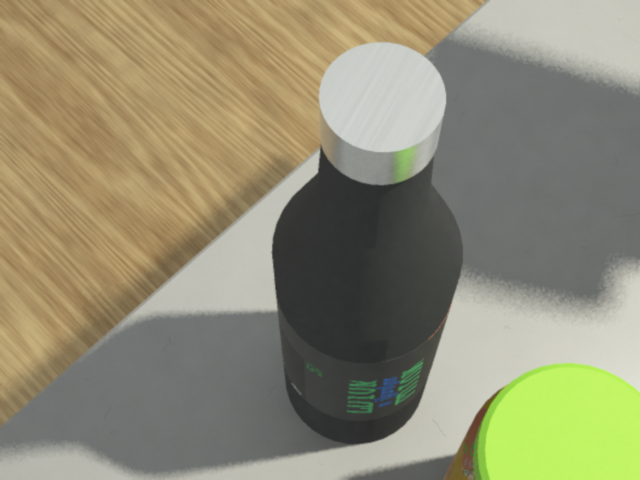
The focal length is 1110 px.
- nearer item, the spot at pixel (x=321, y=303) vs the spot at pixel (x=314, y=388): the spot at pixel (x=321, y=303)
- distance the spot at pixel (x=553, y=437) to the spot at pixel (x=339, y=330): 7.2 cm
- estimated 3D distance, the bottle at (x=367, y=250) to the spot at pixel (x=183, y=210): 88.7 cm
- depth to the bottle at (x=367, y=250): 30.5 cm
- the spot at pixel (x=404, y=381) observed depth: 38.9 cm
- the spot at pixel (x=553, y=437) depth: 33.4 cm
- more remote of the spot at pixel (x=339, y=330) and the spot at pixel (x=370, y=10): the spot at pixel (x=370, y=10)
